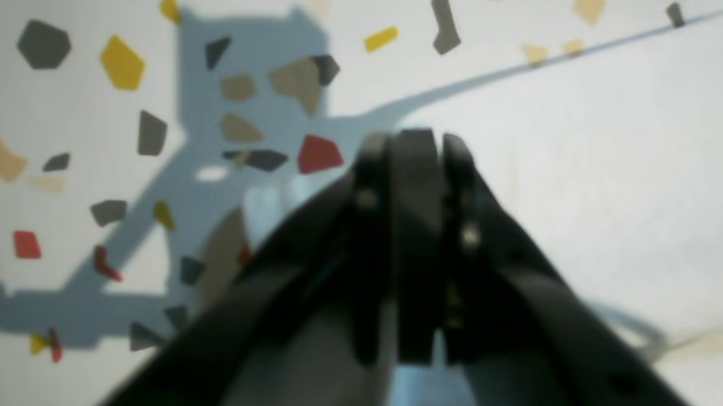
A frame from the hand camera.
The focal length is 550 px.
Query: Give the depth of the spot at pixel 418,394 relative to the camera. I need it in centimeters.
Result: 14.7 cm
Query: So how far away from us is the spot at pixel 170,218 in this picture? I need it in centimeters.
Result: 15.6 cm
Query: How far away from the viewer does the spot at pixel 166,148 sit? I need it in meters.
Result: 0.155 m
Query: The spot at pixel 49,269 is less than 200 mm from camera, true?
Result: yes
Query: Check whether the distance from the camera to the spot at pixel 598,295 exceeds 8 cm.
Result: yes
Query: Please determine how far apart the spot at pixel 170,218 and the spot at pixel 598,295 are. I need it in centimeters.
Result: 11.8 cm
